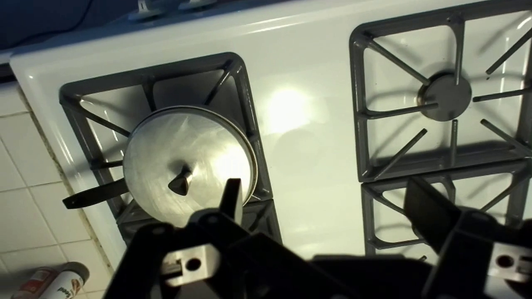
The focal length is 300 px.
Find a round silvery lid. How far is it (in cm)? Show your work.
Location: (189, 150)
Opposite edges: (127, 185), (246, 140)
Apparent size = √((246 - 127)² + (185 - 140)²) = 127 px
Actual size ≈ 15.5 cm
Distance from the camera = focal length × actual size / apparent size = 300 × 15.5 / 127 = 36.6 cm
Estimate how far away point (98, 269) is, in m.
0.54
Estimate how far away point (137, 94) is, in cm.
43.9
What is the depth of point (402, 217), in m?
0.52
